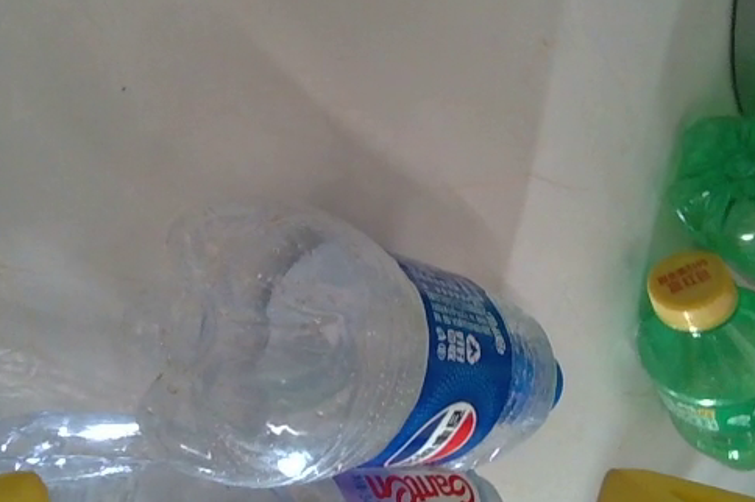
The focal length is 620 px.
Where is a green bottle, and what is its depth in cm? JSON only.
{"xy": [738, 192], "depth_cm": 23.3}
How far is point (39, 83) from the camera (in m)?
0.127
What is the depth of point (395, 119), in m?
0.178
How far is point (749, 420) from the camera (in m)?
0.275
